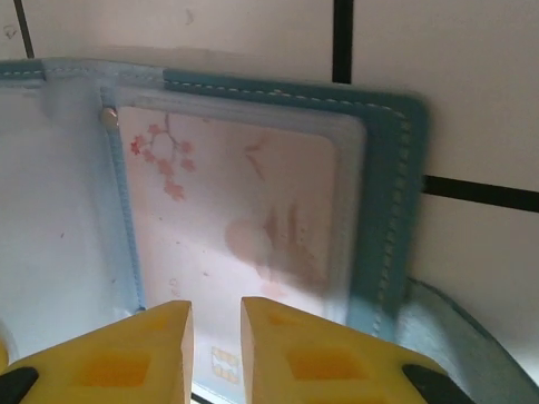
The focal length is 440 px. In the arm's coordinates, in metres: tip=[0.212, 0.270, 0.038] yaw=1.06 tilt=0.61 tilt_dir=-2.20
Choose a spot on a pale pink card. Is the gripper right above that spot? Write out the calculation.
Pale pink card: at (241, 188)
Going straight down, the gripper lands at: (267, 267)
Error right in the picture ≈ -0.007 m
Error up in the picture ≈ 0.021 m
Picture right, in the arm's axes = (cos(yaw), sin(yaw)) = (cos(1.06), sin(1.06)) = (0.489, 0.872)
Picture up, in the arm's axes = (-sin(yaw), cos(yaw)) = (-0.872, 0.489)
Move = error right · picture right + error up · picture up = -0.007 · (0.489, 0.872) + 0.021 · (-0.872, 0.489) = (-0.022, 0.004) m
New position = tip + move = (0.212, 0.270) + (-0.022, 0.004) = (0.190, 0.274) m
Length of the move = √((-0.022)² + 0.004²) = 0.022 m
Lined up (within 0.02 m)? 0.022 ≥ 0.02, so no
